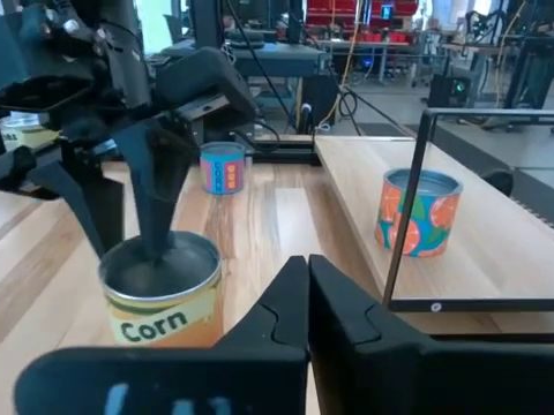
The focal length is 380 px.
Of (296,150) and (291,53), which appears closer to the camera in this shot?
(296,150)

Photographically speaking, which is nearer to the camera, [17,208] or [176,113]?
[176,113]

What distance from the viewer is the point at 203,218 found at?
1.570 feet

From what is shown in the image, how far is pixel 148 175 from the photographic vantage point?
8.60 inches

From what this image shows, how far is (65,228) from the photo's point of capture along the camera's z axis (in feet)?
1.447

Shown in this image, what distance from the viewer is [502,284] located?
305mm

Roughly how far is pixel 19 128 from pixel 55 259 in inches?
8.24

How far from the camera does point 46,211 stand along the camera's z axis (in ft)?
1.567

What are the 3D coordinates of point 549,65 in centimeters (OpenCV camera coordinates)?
(257.1, -134.5, 358.7)

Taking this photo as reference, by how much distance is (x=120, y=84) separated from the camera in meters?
0.215

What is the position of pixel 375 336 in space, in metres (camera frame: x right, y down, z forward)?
(0.016, 0.021, 0.062)

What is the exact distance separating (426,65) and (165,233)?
176.55 inches

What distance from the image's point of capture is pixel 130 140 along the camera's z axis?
0.694ft

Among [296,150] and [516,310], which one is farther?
[296,150]

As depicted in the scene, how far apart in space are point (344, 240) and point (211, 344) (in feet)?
0.835

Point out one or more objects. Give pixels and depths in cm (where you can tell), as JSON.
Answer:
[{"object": "shelf", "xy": [493, 249], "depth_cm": 35.2}, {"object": "peach can", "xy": [418, 212]}]

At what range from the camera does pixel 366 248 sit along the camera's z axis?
34.8 cm

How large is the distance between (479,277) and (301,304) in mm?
291
